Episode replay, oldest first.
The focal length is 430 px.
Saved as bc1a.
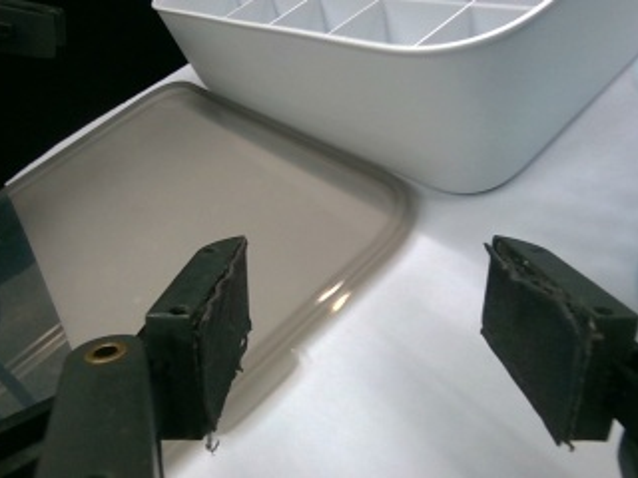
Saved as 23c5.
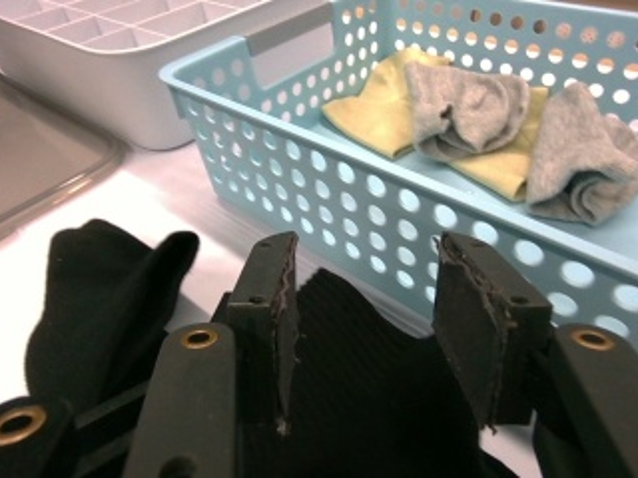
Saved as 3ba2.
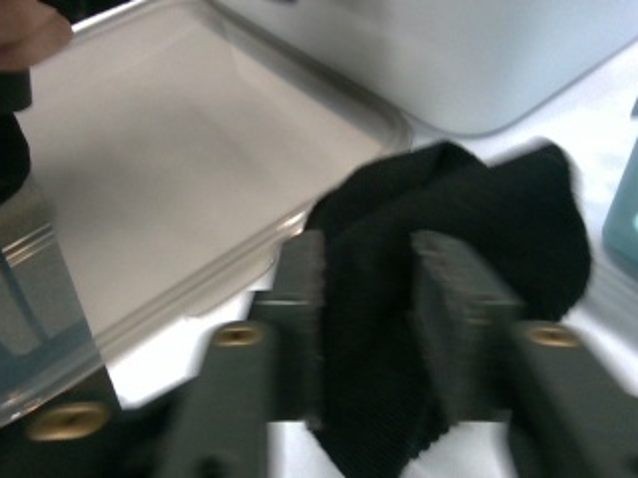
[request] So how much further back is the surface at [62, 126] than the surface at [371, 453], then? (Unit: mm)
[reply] ~187 mm
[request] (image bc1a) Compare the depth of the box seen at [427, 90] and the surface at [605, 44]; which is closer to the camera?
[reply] the box seen at [427, 90]
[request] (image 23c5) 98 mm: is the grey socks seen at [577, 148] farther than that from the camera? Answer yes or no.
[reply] yes
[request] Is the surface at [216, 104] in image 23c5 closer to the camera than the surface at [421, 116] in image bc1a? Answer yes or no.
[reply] no
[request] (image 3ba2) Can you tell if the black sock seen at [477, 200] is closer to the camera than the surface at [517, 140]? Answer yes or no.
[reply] yes
